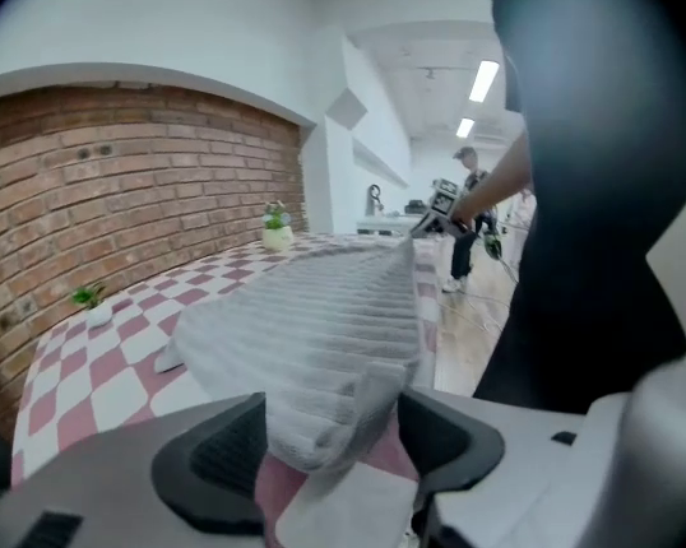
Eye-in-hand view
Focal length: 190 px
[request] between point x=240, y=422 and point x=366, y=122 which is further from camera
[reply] Point x=366, y=122.
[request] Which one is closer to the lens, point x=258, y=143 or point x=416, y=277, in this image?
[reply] Point x=416, y=277.
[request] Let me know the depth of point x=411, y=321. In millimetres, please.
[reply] 259 mm.
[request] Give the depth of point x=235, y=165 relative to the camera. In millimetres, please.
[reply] 755 mm.
